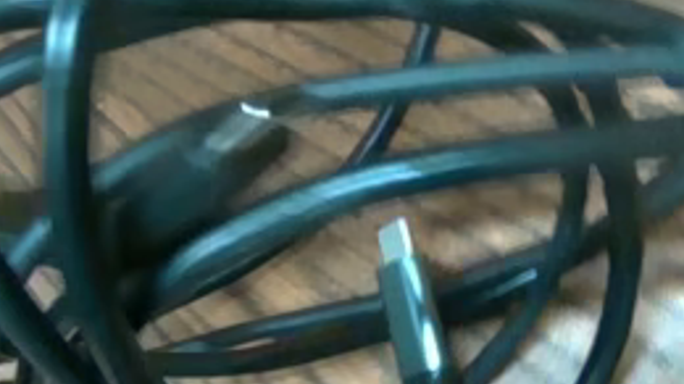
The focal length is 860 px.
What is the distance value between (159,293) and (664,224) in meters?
0.10

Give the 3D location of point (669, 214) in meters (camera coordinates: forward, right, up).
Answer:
(0.147, 0.057, -0.004)

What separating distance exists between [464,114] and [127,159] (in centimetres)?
9.6

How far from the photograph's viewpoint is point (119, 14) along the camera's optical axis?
0.07m

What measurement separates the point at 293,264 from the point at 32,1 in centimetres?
10.0

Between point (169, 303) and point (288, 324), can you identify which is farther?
point (288, 324)

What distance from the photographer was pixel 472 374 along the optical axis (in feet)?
0.49

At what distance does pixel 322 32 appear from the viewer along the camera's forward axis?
188 millimetres

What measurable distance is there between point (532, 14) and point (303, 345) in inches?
3.92

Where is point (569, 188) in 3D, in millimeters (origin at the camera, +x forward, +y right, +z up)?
(152, 41, 1)

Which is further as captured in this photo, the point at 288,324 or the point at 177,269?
the point at 288,324

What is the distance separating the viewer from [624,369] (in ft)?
0.46

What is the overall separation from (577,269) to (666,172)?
0.02 meters

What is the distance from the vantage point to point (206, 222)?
0.09m

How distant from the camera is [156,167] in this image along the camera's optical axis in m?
0.08

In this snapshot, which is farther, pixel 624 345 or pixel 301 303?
pixel 301 303

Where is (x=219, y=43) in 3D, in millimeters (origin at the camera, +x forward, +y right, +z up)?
(199, -28, 33)

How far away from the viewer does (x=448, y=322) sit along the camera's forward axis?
155mm

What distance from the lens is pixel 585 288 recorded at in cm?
14.8

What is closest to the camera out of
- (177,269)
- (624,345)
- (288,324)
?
(177,269)

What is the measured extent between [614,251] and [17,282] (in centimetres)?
9.4

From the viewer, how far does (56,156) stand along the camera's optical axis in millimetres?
75

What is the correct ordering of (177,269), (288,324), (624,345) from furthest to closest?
(288,324), (624,345), (177,269)
